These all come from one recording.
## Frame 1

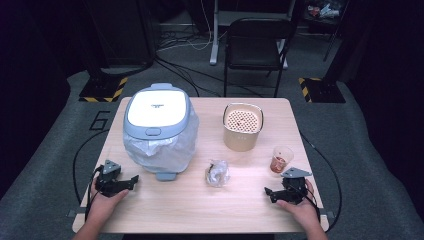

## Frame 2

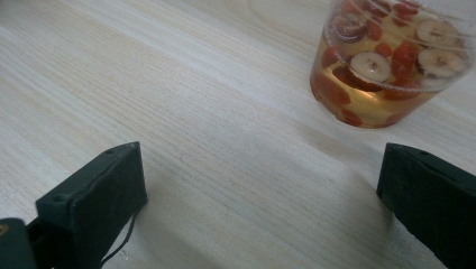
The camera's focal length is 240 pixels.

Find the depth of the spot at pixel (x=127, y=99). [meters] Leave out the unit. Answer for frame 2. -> 0.117
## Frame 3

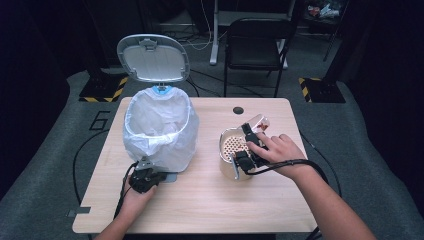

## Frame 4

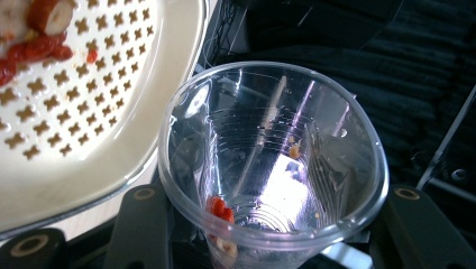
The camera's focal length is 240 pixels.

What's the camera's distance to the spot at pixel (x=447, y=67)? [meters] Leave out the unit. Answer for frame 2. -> 0.078
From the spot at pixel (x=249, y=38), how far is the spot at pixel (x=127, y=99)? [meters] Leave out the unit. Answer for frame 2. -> 0.072
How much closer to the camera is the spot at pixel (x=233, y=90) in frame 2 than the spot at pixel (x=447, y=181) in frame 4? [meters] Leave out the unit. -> 1.781
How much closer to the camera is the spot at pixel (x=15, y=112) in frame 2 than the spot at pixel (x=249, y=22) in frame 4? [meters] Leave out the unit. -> 2.124
